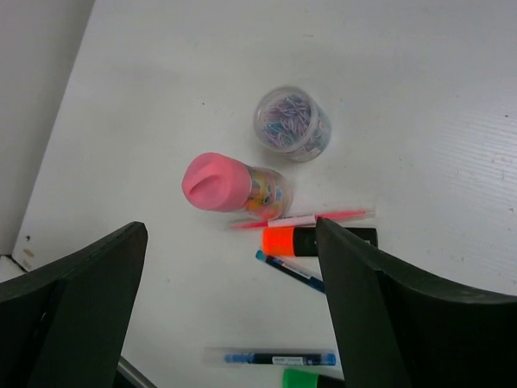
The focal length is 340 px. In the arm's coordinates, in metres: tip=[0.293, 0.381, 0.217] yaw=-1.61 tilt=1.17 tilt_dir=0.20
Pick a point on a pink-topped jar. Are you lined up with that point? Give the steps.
Pink-topped jar: pixel (232, 185)
Going straight down, the gripper lands at: (340, 245)
Offset right in the picture ≈ -0.040 m
Offset up in the picture ≈ 0.037 m
Picture right, in the arm's axes = (cos(yaw), sin(yaw)) = (cos(-1.61), sin(-1.61)) = (-0.039, -0.999)
Picture up, in the arm's axes = (-sin(yaw), cos(yaw)) = (0.999, -0.039)
Move = offset right · picture right + offset up · picture up = -0.040 · (-0.039, -0.999) + 0.037 · (0.999, -0.039) = (0.039, 0.039) m
New position = tip + move = (0.293, 0.381) + (0.039, 0.039) = (0.332, 0.420) m
Distance to move = √(0.039² + 0.039²) = 0.055 m
Lined up (within 0.02 m)? 0.055 ≥ 0.02, so no
